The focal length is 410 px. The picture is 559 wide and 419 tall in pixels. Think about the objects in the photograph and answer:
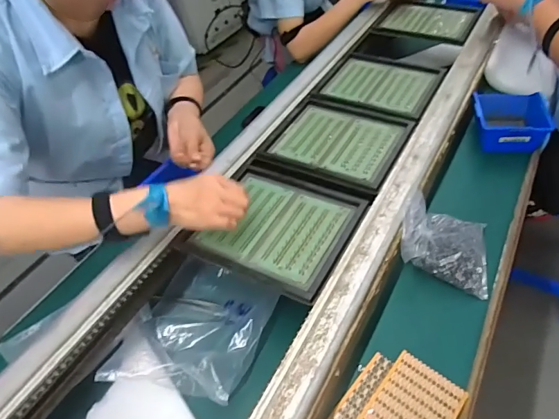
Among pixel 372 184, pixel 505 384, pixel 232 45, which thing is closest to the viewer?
pixel 372 184

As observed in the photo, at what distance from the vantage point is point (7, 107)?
56.5cm

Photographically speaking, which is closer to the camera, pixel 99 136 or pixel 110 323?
pixel 110 323

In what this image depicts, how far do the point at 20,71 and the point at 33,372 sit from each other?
1.265ft

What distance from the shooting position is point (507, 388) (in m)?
0.961

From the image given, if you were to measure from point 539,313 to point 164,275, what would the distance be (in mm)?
1020

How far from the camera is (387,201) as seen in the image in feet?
1.864

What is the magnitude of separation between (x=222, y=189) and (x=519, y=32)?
2.461ft

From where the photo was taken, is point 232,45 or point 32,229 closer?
point 32,229

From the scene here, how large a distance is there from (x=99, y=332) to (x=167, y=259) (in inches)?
4.78

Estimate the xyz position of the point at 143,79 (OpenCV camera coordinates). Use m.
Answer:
(-0.222, -0.216, 0.725)

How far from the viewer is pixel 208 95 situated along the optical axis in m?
2.030

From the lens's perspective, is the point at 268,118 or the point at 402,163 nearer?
the point at 402,163

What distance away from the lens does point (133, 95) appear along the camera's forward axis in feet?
2.423

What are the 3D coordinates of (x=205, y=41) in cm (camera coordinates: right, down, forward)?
(-38.8, -90.6, 230.7)

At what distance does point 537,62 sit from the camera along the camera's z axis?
0.789 metres

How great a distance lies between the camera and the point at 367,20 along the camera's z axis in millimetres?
960

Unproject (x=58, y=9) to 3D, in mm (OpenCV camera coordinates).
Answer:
(-291, -267, 599)

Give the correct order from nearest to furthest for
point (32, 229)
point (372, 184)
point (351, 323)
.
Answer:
point (351, 323) → point (32, 229) → point (372, 184)

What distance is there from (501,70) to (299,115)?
43.6 centimetres

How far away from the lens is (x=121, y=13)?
67.6 centimetres

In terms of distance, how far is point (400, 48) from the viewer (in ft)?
3.342

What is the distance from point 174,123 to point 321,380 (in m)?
0.495
